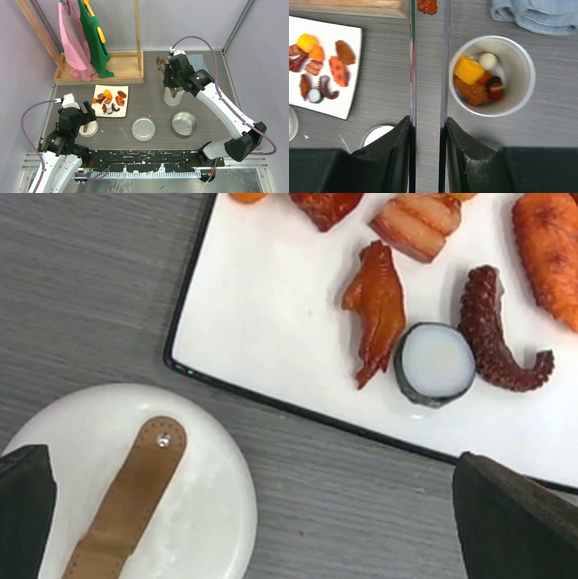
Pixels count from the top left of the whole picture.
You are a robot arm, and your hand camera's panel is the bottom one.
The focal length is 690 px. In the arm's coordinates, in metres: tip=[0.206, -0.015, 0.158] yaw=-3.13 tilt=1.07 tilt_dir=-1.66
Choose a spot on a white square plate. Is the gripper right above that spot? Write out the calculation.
White square plate: pixel (298, 312)
Where the gripper would land: (193, 485)
Gap right in the image ≈ 0.044 m
Gap up in the image ≈ 0.074 m
Image right, in the arm's axes = (cos(yaw), sin(yaw)) = (cos(-3.13), sin(-3.13)) = (-1.000, -0.012)
Image up, in the arm's axes = (-sin(yaw), cos(yaw)) = (0.012, -1.000)
Move = gap right × image right + gap up × image up = 0.044 × (-1.000, -0.012) + 0.074 × (0.012, -1.000) = (-0.043, -0.075) m
New position = tip + move = (0.206, -0.015) + (-0.043, -0.075) = (0.163, -0.090) m
Distance to move = √((-0.043)² + (-0.075)²) = 0.086 m
Lined up (within 0.02 m)? 0.086 ≥ 0.02, so no
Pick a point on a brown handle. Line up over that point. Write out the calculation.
Brown handle: pixel (132, 520)
Where the gripper would land: (193, 485)
Gap right in the image ≈ -0.023 m
Gap up in the image ≈ -0.014 m
Image right, in the arm's axes = (cos(yaw), sin(yaw)) = (cos(-3.13), sin(-3.13)) = (-1.000, -0.012)
Image up, in the arm's axes = (-sin(yaw), cos(yaw)) = (0.012, -1.000)
Move = gap right × image right + gap up × image up = -0.023 × (-1.000, -0.012) + (-0.014) × (0.012, -1.000) = (0.023, 0.014) m
New position = tip + move = (0.206, -0.015) + (0.023, 0.014) = (0.229, -0.001) m
Distance to move = √(0.023² + 0.014²) = 0.027 m
Lined up before moving (within 0.02 m)? 0.027 ≥ 0.02, so no
